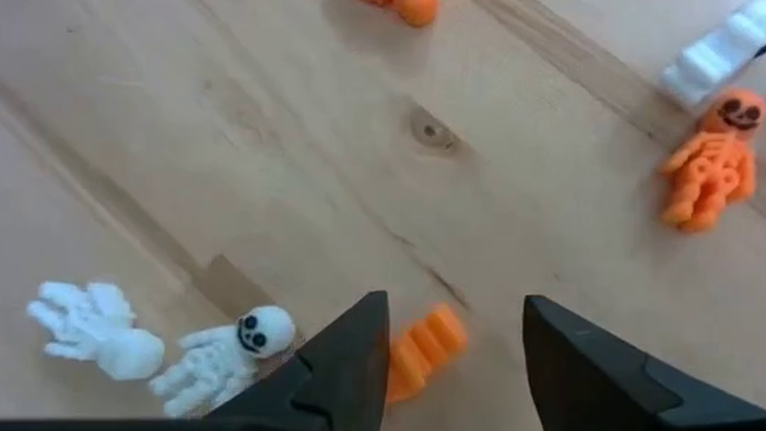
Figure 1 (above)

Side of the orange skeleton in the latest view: right.
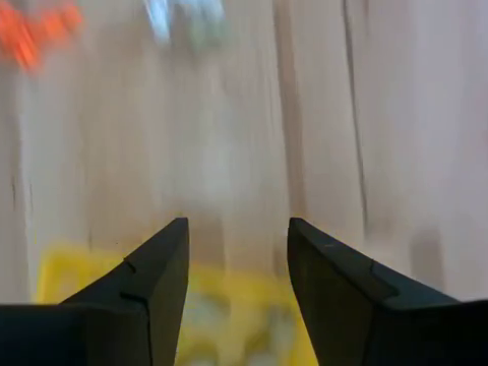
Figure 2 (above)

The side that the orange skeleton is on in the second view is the left.
